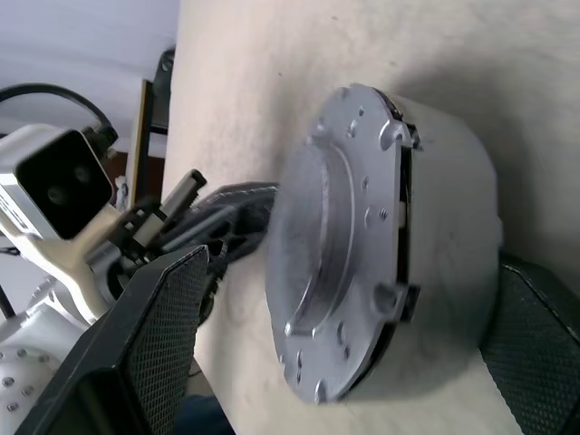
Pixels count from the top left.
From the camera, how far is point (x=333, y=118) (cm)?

roughly 10.2 centimeters

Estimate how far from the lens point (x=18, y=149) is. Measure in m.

roughly 0.148 meters

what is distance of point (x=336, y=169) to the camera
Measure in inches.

roughly 3.5 inches

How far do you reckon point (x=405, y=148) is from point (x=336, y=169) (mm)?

roughly 21 millimeters

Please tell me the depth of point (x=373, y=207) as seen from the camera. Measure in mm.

roughly 75 millimeters

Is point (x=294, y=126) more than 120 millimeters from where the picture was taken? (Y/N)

Y

